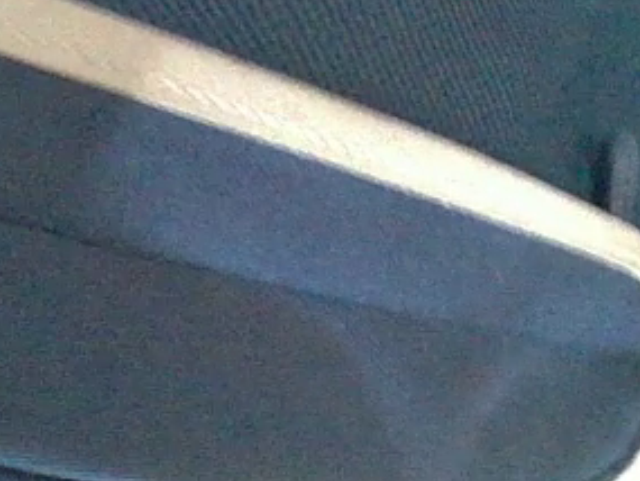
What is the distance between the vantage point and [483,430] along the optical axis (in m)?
0.178

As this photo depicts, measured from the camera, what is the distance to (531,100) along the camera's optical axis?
0.634ft

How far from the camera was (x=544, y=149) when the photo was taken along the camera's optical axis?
0.197 metres

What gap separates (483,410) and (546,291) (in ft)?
0.093

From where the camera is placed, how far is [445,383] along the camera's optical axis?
170mm

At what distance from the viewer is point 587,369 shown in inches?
8.05

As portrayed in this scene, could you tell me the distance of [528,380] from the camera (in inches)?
7.41

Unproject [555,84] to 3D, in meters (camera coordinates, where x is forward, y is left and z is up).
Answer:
(0.202, -0.051, 0.034)

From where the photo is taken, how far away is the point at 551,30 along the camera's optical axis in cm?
20.0

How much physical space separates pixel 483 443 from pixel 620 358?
0.053 metres

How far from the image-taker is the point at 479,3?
179 mm

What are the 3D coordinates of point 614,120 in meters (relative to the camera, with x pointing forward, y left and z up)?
(0.225, -0.071, 0.029)

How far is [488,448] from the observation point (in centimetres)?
18.0

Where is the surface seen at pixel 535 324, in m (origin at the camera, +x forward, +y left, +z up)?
(0.188, -0.043, -0.017)
